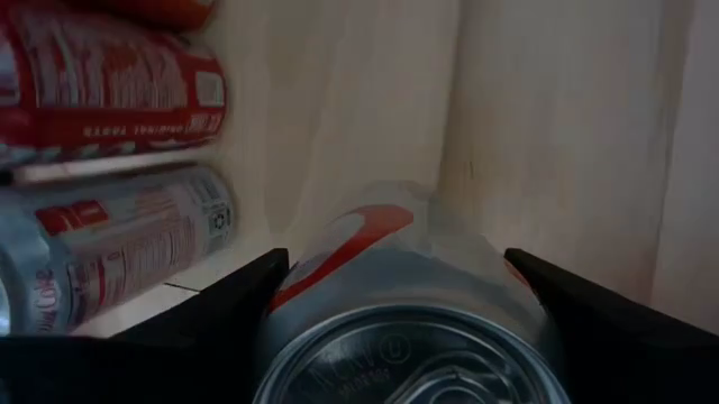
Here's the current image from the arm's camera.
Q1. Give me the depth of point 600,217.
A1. ~22.2 cm

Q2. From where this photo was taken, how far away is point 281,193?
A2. ~22.4 cm

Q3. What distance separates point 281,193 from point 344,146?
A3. ~5.0 cm

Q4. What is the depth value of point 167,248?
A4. ~17.7 cm

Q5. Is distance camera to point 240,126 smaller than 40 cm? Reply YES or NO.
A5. YES

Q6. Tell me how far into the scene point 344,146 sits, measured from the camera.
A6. ~20.8 cm

